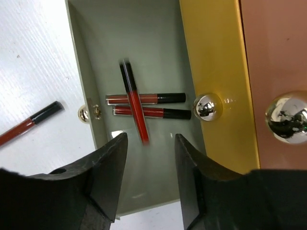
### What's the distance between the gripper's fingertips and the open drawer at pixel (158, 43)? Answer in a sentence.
From the fingertips, the distance to the open drawer at pixel (158, 43) comes to 13.0 centimetres.

